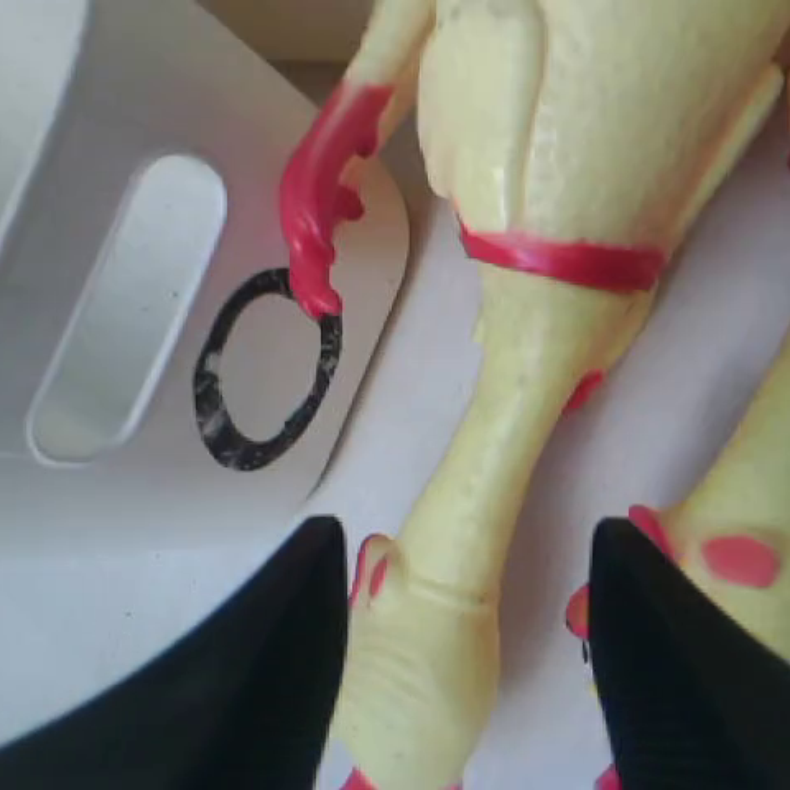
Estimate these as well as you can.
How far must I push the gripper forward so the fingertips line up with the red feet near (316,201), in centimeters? 8.7 cm
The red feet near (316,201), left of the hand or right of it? Left
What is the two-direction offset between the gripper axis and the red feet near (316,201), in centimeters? 3.5 cm to the left / 4.0 cm up
